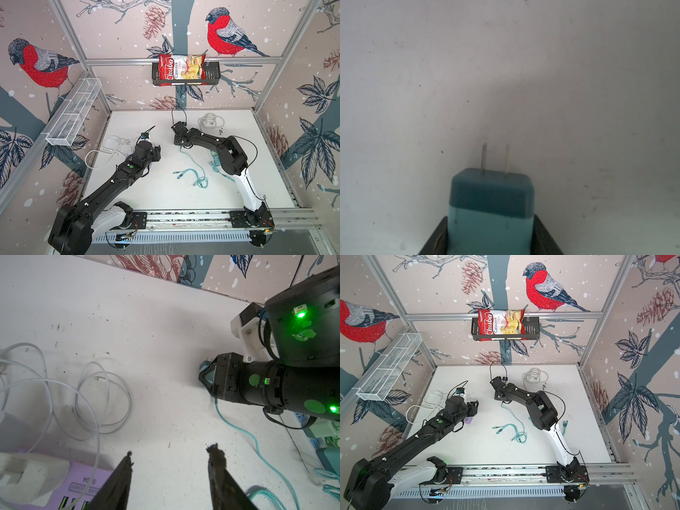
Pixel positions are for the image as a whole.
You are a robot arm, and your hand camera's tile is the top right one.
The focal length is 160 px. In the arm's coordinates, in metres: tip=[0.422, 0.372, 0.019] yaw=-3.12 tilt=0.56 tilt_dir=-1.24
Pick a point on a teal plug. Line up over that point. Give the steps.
Teal plug: at (491, 196)
Spot straight below the gripper: (488, 223)
Error right in the picture ≈ 0.004 m
Error up in the picture ≈ 0.020 m
Picture right, in the arm's axes = (cos(yaw), sin(yaw)) = (cos(-3.12), sin(-3.12)) = (-1.000, -0.022)
Picture up, in the arm's axes = (-sin(yaw), cos(yaw)) = (0.022, -1.000)
Move = error right × picture right + error up × picture up = 0.004 × (-1.000, -0.022) + 0.020 × (0.022, -1.000) = (-0.004, -0.020) m
New position = tip + move = (0.422, 0.372) + (-0.004, -0.020) = (0.418, 0.352) m
Distance to move = √((-0.004)² + (-0.020)²) = 0.02040 m
Already lined up (within 0.02 m)? 0.02040 ≥ 0.02, so no
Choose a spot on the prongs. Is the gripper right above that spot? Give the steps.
Prongs: at (483, 158)
Spot straight below the gripper: (488, 223)
Error right in the picture ≈ -0.004 m
Error up in the picture ≈ 0.034 m
Picture right, in the arm's axes = (cos(yaw), sin(yaw)) = (cos(-3.12), sin(-3.12)) = (-1.000, -0.022)
Picture up, in the arm's axes = (-sin(yaw), cos(yaw)) = (0.022, -1.000)
Move = error right × picture right + error up × picture up = -0.004 × (-1.000, -0.022) + 0.034 × (0.022, -1.000) = (0.005, -0.034) m
New position = tip + move = (0.422, 0.372) + (0.005, -0.034) = (0.427, 0.338) m
Distance to move = √(0.005² + (-0.034)²) = 0.034 m
Lined up (within 0.02 m)? 0.034 ≥ 0.02, so no
